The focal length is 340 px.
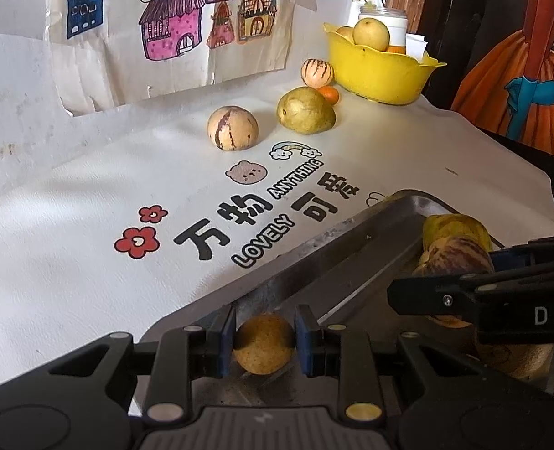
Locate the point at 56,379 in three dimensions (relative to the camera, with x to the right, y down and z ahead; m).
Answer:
(-0.052, 0.036, 0.061)

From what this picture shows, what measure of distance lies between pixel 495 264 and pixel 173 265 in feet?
0.652

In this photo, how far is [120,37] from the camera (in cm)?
25.5

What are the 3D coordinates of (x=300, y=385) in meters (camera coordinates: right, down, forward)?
(0.013, 0.083, 0.160)

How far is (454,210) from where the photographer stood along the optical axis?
0.971 feet

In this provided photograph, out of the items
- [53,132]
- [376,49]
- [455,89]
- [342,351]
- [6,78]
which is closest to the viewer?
[342,351]

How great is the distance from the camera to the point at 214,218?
0.254m

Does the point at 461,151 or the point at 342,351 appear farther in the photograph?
the point at 461,151

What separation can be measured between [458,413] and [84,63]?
0.328 metres

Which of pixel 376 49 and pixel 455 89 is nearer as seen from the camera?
pixel 376 49

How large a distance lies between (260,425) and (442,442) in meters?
0.034

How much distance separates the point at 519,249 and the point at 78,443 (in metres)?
0.208

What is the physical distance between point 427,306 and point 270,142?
26.5cm

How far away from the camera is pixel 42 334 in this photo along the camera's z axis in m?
0.154

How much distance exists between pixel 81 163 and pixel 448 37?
0.866 m

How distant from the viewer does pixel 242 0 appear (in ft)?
1.151

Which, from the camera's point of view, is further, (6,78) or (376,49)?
(376,49)

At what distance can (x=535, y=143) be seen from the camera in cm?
88.8

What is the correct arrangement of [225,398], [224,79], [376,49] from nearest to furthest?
1. [225,398]
2. [224,79]
3. [376,49]

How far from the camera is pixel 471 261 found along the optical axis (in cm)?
14.2

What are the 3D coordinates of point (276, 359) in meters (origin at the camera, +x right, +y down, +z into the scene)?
(0.000, 0.057, 0.134)

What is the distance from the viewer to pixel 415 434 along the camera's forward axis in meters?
0.050

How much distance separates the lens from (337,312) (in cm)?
20.3
